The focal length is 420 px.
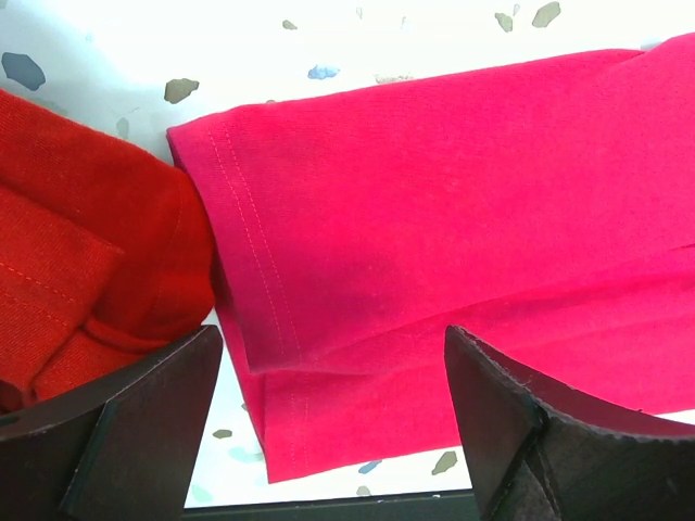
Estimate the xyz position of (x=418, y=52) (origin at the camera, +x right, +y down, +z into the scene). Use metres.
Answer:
(0.027, -0.091, 0.180)

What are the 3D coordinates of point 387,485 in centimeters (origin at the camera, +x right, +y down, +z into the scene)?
(2.0, 13.5, 25.5)

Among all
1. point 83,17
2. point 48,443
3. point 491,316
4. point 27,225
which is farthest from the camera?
point 491,316

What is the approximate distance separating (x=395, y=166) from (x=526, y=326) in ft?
0.328

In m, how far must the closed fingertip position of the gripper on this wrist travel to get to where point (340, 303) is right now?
0.038

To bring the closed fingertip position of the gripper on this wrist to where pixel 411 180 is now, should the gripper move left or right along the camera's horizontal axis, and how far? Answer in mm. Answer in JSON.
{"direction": "right", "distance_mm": 33}

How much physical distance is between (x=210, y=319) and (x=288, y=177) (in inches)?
3.20

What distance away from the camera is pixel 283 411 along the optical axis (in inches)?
8.58

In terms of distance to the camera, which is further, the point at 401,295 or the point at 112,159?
the point at 401,295

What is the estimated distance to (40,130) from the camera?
0.330ft

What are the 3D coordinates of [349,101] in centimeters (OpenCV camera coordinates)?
(-0.2, -6.9, 18.0)

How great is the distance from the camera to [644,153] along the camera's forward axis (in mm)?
194

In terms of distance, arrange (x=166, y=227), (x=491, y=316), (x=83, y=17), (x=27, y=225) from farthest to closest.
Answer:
(x=491, y=316)
(x=83, y=17)
(x=166, y=227)
(x=27, y=225)

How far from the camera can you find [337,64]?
7.02 inches

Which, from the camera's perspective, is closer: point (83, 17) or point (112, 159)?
point (112, 159)

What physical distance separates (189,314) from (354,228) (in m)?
0.077

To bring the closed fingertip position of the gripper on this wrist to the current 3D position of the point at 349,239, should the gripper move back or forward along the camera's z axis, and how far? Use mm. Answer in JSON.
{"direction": "forward", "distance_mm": 35}

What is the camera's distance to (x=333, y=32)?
17.4 cm

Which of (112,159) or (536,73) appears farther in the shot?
(536,73)

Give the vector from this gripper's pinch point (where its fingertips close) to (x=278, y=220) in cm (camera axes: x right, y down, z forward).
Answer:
(-2.3, -4.2, 2.5)

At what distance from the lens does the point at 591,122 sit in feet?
0.615

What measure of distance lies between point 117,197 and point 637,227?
22.1 centimetres

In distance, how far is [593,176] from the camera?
0.634 ft

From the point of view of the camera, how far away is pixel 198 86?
0.175 metres

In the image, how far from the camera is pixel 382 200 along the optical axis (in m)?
0.185

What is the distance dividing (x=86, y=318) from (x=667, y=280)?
0.258 meters
